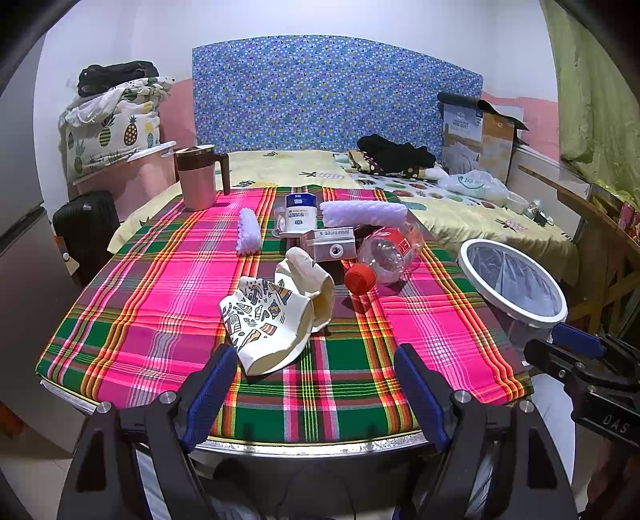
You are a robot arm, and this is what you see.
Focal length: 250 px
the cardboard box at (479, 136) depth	36.7 inches
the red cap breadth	1.2 inches
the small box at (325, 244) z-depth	10.5 inches
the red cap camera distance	9.3 inches
